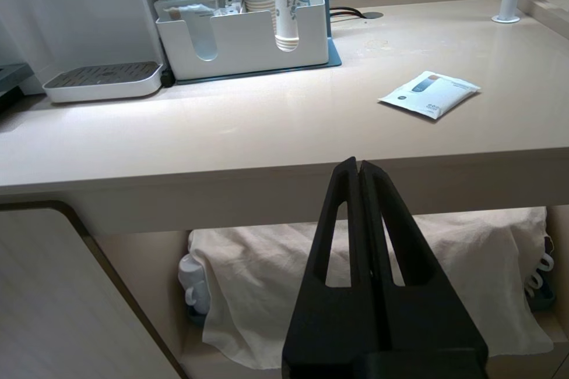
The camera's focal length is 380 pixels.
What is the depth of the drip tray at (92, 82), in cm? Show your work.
Actual span ≈ 19.2 cm
Edge pixels: (43, 87), (160, 77)
Span in pixels = √((160 − 43)² + (87 − 77)²) = 117 px
Depth = focal length × actual span / span in pixels = 380 × 19.2 / 117 = 62.4 cm
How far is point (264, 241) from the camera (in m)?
0.781
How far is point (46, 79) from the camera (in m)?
0.661
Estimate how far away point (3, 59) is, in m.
0.629
